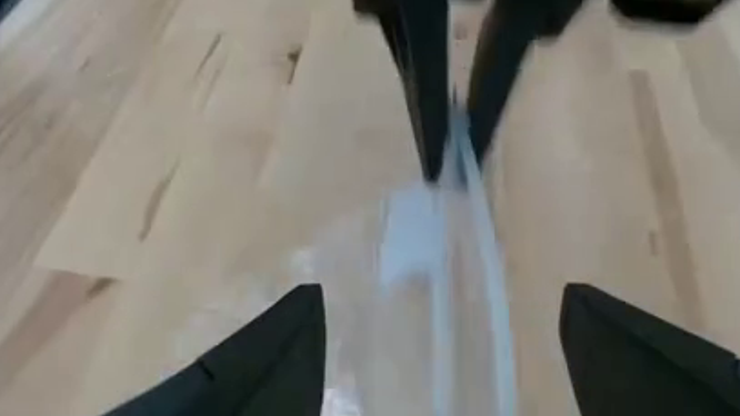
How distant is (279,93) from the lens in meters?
0.36

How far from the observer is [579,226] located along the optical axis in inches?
12.57

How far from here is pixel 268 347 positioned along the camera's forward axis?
0.255 ft

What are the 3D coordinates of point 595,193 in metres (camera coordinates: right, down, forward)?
(0.129, -0.008, 0.335)

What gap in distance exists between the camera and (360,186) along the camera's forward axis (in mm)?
323

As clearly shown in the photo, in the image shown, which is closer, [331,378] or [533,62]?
[331,378]

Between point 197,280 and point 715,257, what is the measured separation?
0.27 metres

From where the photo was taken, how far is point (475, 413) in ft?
0.82

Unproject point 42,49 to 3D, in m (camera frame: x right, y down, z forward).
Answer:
(-0.202, -0.097, 0.370)

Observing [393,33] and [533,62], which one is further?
[533,62]

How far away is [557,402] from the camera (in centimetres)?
25.6

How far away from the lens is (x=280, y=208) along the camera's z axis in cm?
30.9

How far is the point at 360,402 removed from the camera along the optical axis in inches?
9.80

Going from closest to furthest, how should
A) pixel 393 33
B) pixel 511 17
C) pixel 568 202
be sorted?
pixel 511 17 → pixel 393 33 → pixel 568 202

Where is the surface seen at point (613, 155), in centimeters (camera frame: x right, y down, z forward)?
(14.9, -3.2, 35.5)

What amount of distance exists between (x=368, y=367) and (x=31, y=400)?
0.14 m

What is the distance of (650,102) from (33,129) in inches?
14.89

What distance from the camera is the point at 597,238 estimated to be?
0.31 m

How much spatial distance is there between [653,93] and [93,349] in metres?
0.37

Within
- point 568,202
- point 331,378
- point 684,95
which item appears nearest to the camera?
point 331,378

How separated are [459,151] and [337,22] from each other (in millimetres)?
253

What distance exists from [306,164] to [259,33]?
12.1cm

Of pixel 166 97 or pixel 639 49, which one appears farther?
pixel 639 49
